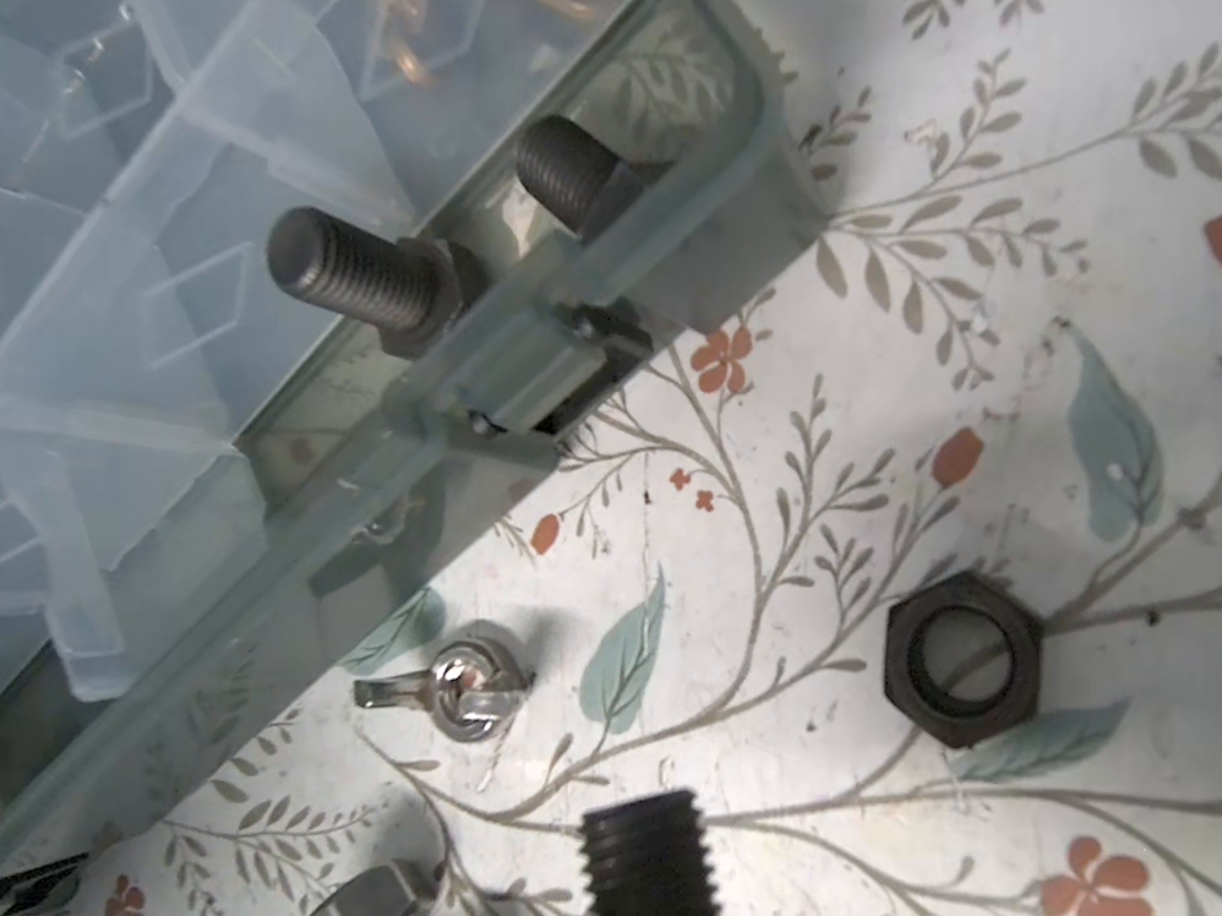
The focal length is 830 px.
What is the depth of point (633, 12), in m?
0.168
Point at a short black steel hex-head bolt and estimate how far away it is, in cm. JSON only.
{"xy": [409, 285], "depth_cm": 16.7}
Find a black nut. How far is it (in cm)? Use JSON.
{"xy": [956, 719], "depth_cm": 12.8}
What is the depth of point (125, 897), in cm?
22.6
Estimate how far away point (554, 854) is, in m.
0.172
